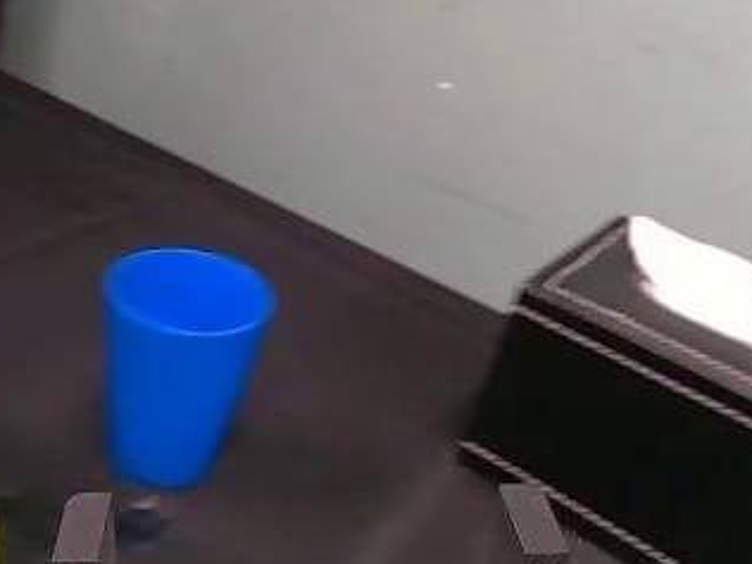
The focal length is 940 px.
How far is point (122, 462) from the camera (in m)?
0.38
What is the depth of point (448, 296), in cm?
56.3
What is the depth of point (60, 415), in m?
0.41
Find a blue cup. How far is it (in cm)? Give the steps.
Pixel: (196, 303)
Edge pixels: (189, 251), (189, 484)
Span in the image = 484 - 251 = 233 px
Actual span: about 9.5 cm
Depth = focal length * actual span / span in the image = 940 * 9.5 / 233 = 38.3 cm
